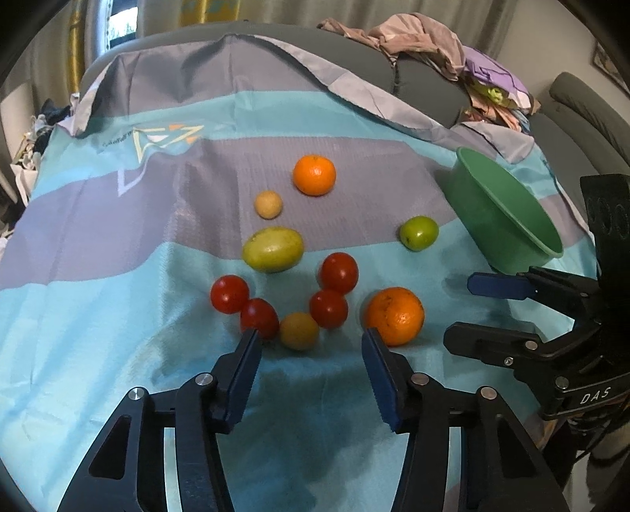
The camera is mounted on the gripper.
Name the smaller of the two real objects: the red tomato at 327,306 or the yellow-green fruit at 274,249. red tomato
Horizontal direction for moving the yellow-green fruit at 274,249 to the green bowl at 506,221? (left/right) right
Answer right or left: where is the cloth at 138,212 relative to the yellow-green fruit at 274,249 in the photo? left
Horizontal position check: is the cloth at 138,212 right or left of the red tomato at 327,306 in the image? left
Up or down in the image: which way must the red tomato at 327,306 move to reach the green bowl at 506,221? up
